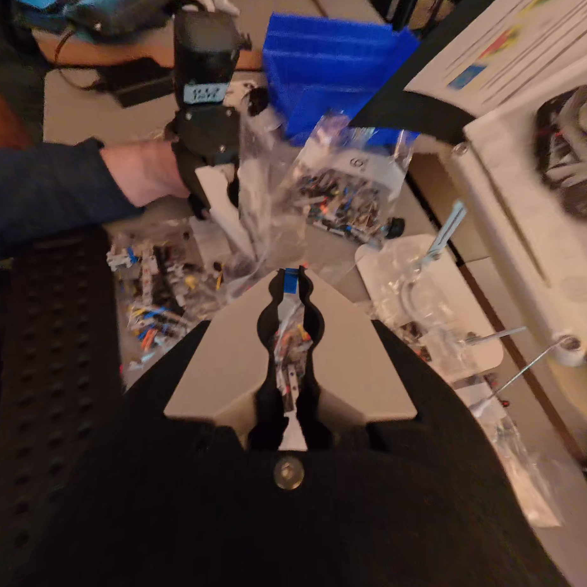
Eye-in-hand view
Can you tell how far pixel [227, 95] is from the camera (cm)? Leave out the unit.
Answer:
49.7
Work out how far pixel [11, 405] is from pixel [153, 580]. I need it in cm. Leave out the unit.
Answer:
32.2
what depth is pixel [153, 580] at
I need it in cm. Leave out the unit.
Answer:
3.7
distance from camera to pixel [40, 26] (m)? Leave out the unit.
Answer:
0.434
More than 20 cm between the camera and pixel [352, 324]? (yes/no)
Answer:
No
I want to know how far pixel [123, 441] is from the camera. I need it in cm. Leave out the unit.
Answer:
5.7
